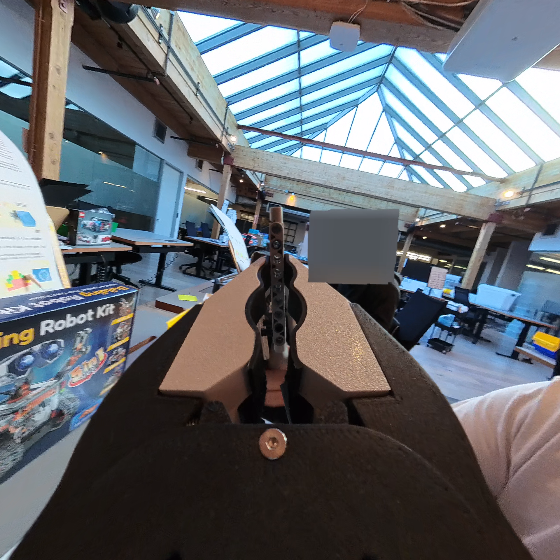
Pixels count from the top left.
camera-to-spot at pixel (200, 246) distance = 4.94 m.
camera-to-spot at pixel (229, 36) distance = 4.09 m.
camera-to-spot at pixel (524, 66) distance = 1.63 m.
